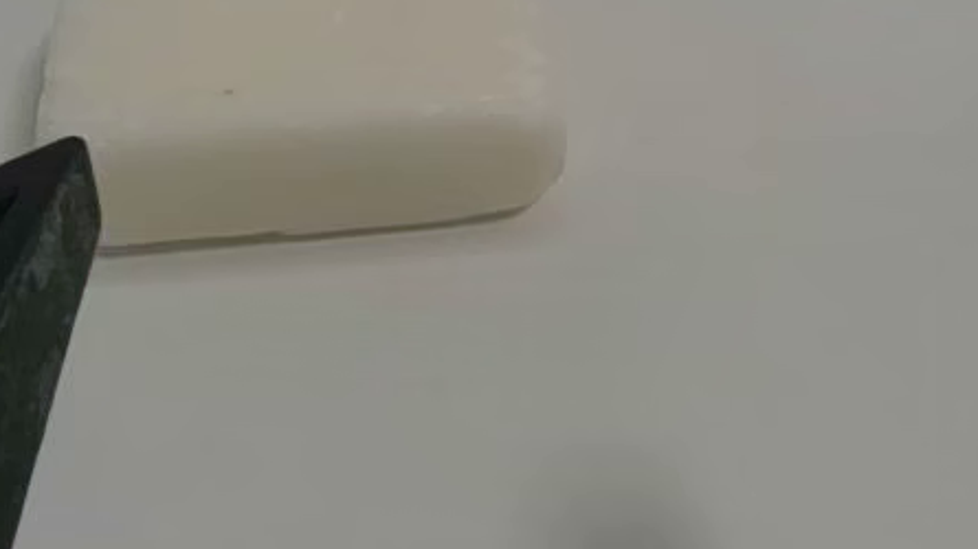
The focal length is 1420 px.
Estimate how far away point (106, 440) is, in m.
0.213
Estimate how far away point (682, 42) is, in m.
0.275
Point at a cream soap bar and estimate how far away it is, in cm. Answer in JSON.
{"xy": [299, 73], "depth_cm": 23.0}
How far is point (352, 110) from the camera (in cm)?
22.6
